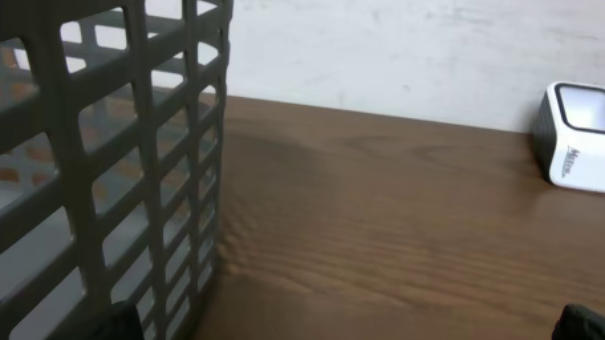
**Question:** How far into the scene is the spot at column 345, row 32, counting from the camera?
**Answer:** 55.7 cm

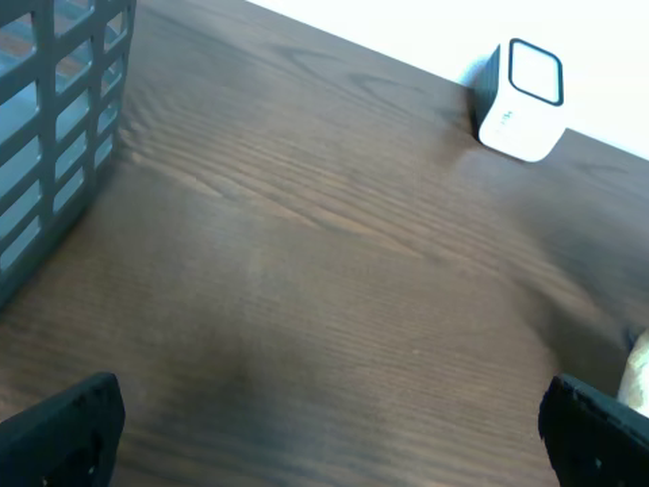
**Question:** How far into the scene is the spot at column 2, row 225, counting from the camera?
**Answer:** 16.8 cm

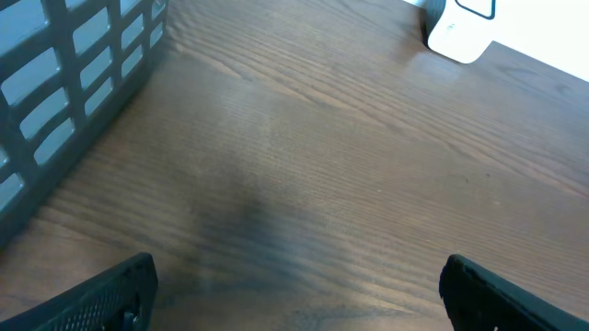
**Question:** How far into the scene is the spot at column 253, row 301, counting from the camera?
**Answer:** 18.5 cm

